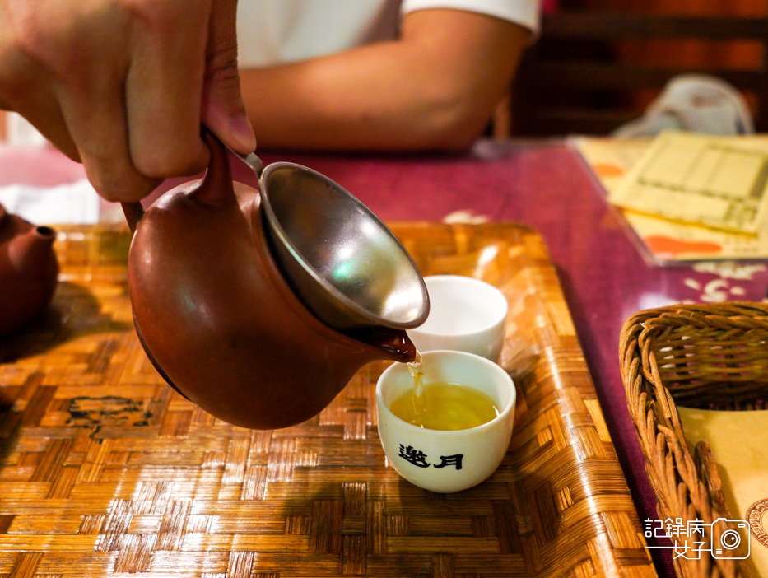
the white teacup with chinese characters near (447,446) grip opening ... 2 inches.
